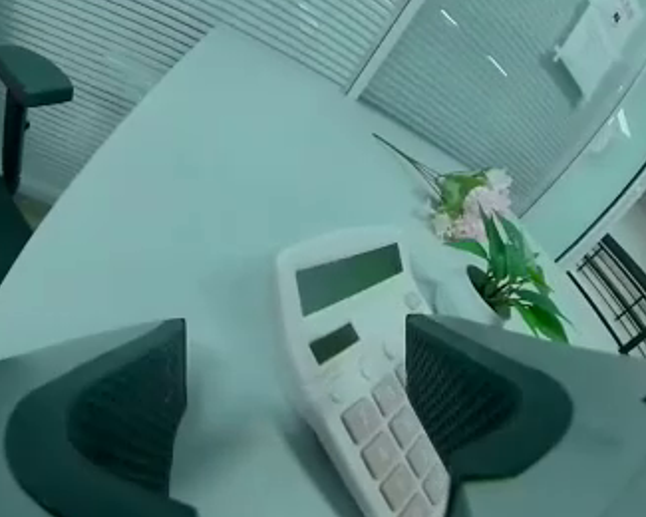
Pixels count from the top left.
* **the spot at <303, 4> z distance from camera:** 534 millimetres
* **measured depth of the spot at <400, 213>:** 360 millimetres
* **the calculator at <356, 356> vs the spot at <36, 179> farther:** the spot at <36, 179>
